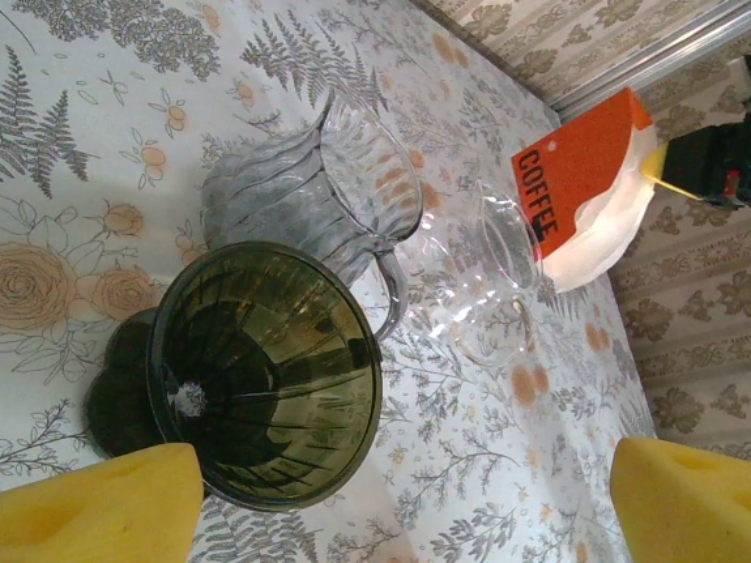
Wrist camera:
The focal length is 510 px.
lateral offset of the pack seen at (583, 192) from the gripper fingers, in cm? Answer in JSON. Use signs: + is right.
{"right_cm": 16.6}
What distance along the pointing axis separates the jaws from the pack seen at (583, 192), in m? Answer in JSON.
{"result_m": 0.382}
